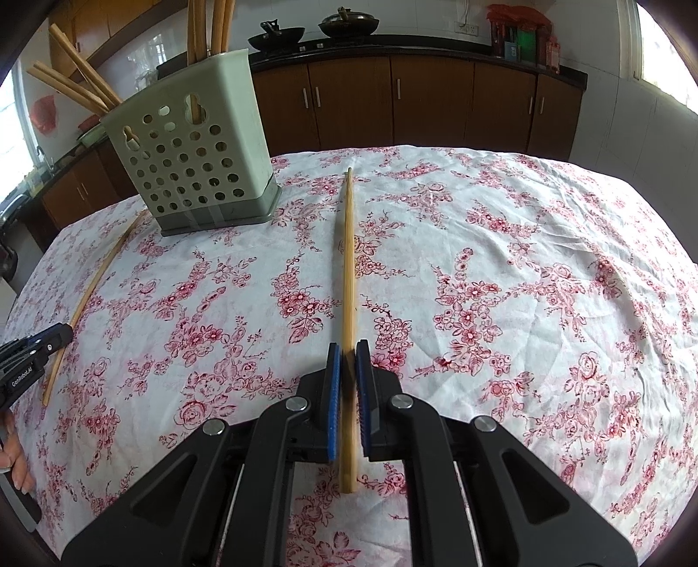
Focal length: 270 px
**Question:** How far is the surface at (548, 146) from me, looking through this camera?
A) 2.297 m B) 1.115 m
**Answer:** B

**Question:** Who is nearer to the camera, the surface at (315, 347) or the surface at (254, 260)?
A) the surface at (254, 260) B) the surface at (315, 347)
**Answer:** B

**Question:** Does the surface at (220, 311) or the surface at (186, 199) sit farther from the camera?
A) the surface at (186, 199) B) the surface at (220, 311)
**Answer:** A

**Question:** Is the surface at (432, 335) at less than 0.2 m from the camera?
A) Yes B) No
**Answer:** A

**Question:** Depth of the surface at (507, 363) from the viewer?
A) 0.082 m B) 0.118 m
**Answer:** B

